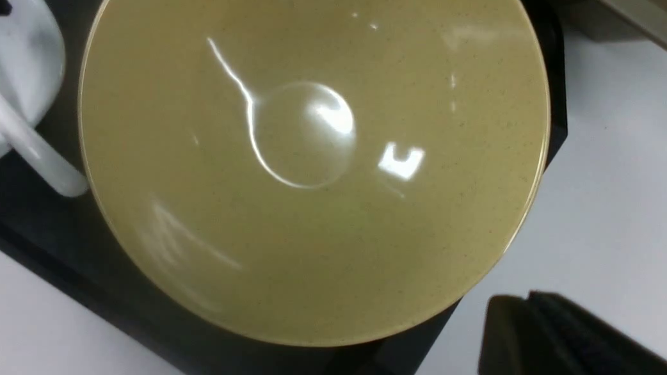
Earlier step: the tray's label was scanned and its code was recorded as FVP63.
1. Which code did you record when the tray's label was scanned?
The recorded code was FVP63.
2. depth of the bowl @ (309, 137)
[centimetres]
35.2 cm
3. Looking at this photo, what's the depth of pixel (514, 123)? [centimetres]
29.4 cm
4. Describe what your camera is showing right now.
A large glossy yellowish-brown bowl sits over a black tray on a white surface, with part of a white dish and a white spoon at the left and a blurry dark object at the lower right.
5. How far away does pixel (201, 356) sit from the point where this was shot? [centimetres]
34.4 cm
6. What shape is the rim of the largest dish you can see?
Its rim is round.
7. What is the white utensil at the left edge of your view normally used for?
It looks like a spoon, which is normally used for eating or serving food such as soup.
